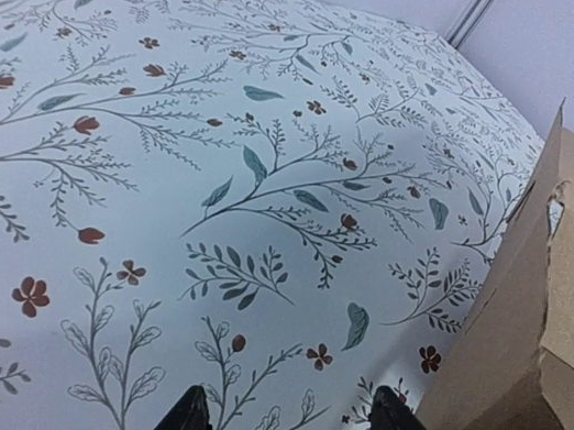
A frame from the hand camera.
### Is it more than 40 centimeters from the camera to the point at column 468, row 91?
yep

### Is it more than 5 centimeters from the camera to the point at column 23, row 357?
yep

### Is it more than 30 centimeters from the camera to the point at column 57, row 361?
nope

